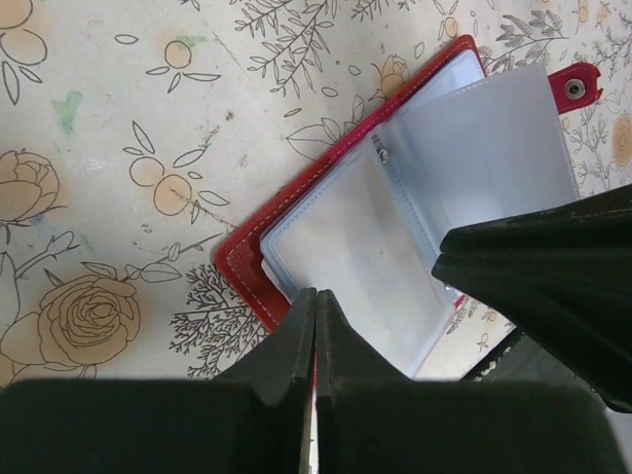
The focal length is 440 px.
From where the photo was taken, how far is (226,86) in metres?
0.14

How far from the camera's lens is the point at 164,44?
5.17 inches

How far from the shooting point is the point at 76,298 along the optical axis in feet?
0.40

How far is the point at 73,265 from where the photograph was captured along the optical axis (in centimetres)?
12.2

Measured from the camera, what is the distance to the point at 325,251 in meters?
0.16

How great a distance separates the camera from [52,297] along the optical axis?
0.392 ft

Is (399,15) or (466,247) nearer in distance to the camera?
(466,247)

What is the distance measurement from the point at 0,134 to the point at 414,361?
17.0 centimetres

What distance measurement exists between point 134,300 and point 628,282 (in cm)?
13.9

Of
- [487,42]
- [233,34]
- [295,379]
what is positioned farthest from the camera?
[487,42]

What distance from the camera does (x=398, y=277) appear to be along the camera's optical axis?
18.3 centimetres

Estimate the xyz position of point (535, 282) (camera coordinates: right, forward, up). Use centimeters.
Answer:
(7.1, 14.1, -1.5)

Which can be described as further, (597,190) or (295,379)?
(597,190)

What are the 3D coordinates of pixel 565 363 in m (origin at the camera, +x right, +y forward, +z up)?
(0.088, 0.153, -0.045)

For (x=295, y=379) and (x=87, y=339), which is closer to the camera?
(x=295, y=379)

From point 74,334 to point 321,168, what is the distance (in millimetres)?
96

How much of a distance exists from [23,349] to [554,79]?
0.803ft

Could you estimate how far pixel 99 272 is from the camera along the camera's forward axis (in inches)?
4.94

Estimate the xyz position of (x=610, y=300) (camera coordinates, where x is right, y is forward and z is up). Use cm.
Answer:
(9.0, 13.2, -2.0)

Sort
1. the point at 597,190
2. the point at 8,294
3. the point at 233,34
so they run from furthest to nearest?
the point at 597,190, the point at 233,34, the point at 8,294

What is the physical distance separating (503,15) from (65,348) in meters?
0.24

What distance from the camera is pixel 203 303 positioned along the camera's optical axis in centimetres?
14.4

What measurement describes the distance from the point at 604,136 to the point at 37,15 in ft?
1.10
